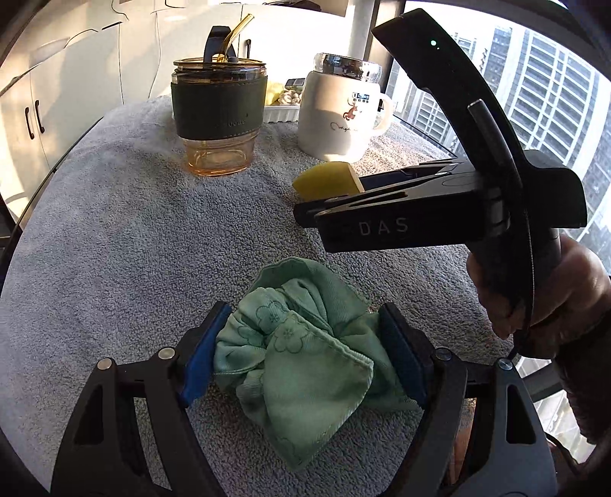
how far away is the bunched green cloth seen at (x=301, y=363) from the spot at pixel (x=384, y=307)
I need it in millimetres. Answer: Approx. 44 millimetres
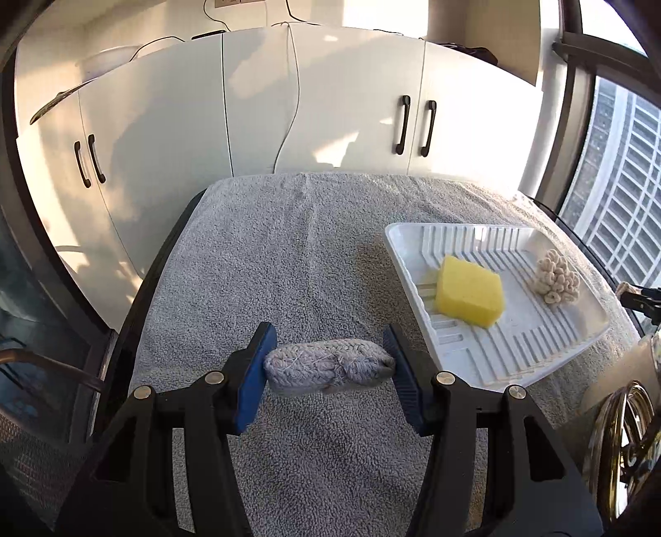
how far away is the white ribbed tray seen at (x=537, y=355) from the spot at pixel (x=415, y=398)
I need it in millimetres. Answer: Approx. 205 millimetres
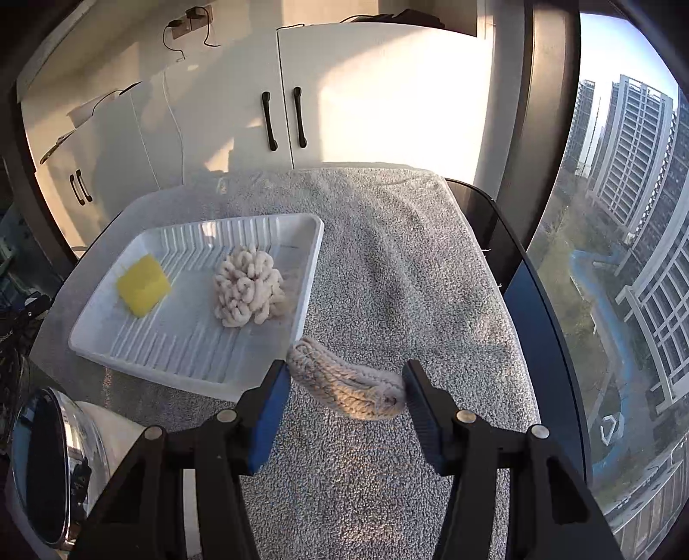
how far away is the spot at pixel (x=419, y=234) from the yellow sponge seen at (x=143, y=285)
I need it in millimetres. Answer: Approx. 307 millimetres
